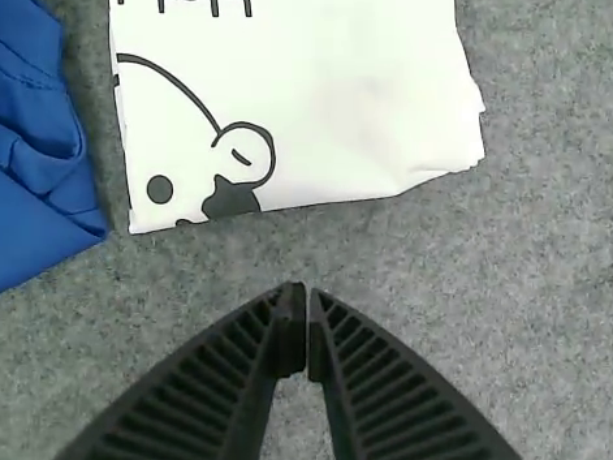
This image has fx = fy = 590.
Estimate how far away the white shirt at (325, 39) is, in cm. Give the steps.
Actual span ≈ 13.8 cm
Opposite edges: (112, 63), (456, 25)
Apparent span = sqrt((456 - 112)^2 + (63 - 25)^2) = 346 px
Distance from the camera = focal length * actual span / apparent span = 590 * 13.8 / 346 = 23.5 cm
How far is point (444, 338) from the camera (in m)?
0.26
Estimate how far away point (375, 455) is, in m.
0.08
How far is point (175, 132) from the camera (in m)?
0.23
